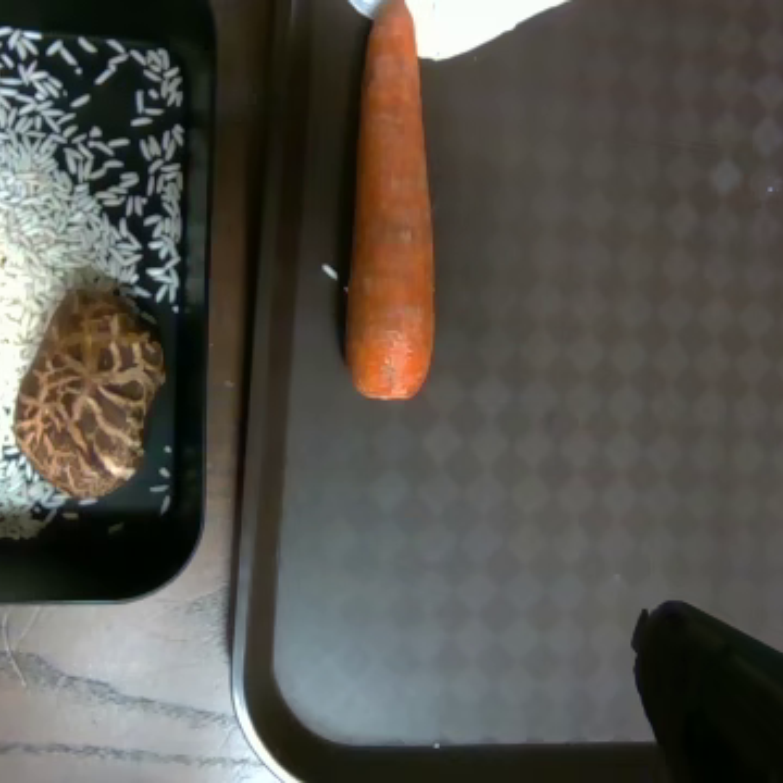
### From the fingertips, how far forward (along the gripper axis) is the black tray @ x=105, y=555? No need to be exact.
12 centimeters

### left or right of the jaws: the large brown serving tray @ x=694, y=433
right

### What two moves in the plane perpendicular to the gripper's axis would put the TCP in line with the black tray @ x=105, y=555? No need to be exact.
left 7 centimeters, down 8 centimeters

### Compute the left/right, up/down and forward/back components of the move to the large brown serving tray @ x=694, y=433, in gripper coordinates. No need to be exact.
right 15 centimeters, down 6 centimeters, forward 16 centimeters

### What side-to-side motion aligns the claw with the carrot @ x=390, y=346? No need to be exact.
right 3 centimeters

